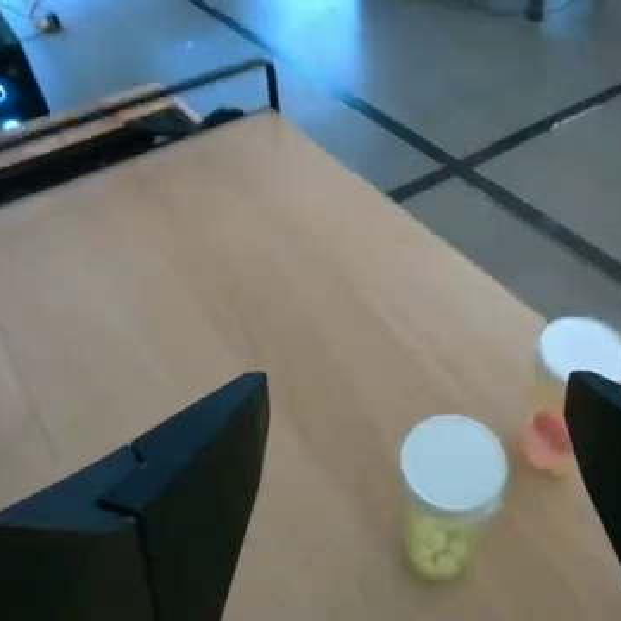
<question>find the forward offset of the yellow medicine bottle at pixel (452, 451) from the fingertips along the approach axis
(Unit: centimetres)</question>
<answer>~2.2 centimetres.</answer>
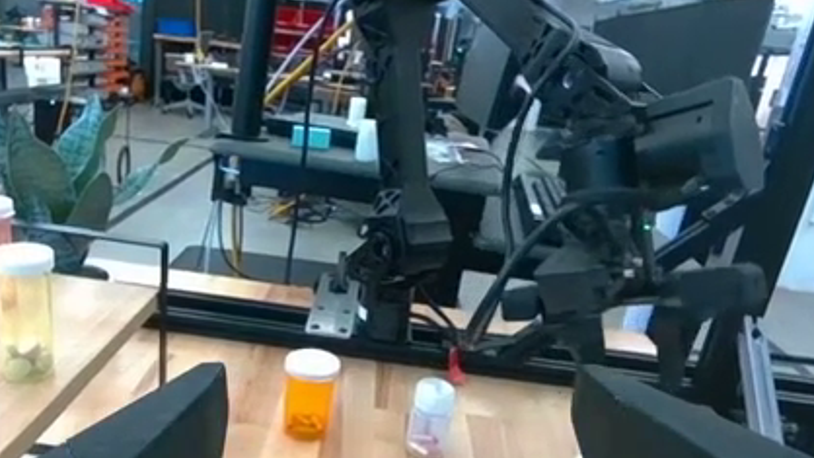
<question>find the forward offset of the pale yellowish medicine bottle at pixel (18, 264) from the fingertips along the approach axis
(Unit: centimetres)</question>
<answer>~16.7 centimetres.</answer>
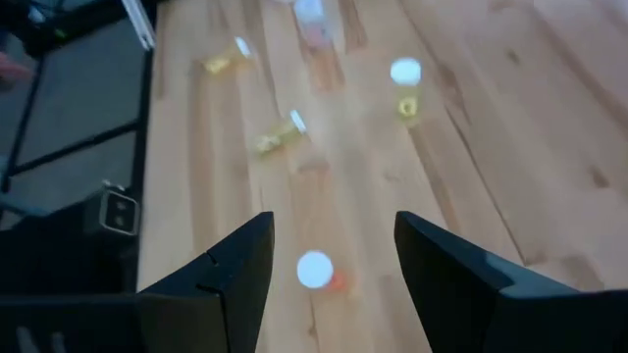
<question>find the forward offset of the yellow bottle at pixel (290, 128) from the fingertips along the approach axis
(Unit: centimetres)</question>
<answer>~26.7 centimetres.</answer>
